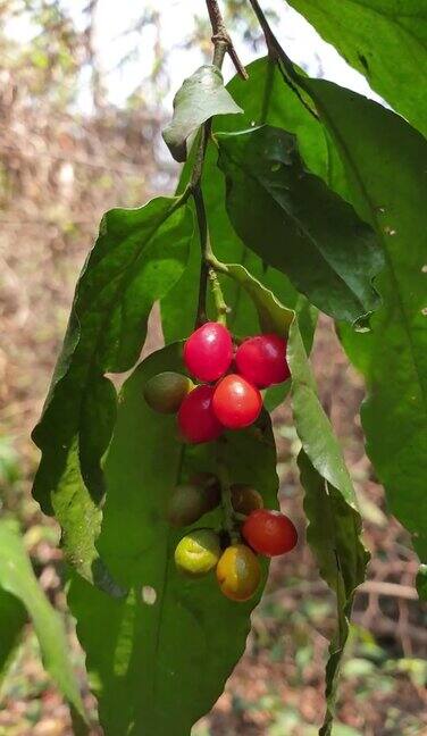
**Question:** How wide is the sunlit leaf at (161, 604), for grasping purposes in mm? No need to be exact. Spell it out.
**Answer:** Forty-nine millimetres

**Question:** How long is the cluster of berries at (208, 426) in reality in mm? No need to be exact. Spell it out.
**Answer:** Sixty-two millimetres

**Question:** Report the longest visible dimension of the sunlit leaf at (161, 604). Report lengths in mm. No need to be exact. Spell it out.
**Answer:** One hundred millimetres

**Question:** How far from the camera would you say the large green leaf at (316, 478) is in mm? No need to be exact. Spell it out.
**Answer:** Two hundred ninety-two millimetres

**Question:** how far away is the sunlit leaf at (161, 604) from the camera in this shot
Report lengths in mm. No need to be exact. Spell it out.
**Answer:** Three hundred forty-eight millimetres

